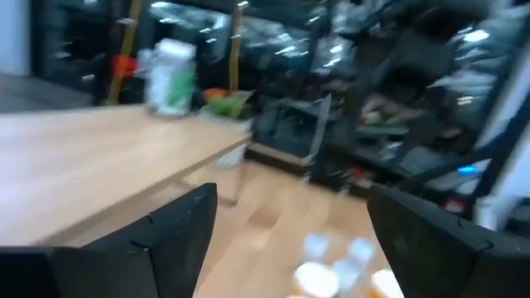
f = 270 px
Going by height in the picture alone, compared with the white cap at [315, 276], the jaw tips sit higher.
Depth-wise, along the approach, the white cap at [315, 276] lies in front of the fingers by 13.9 centimetres.
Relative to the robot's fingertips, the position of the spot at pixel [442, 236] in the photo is lower.
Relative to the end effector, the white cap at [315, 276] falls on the right.
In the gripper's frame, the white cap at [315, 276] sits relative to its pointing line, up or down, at 18.1 centimetres down.
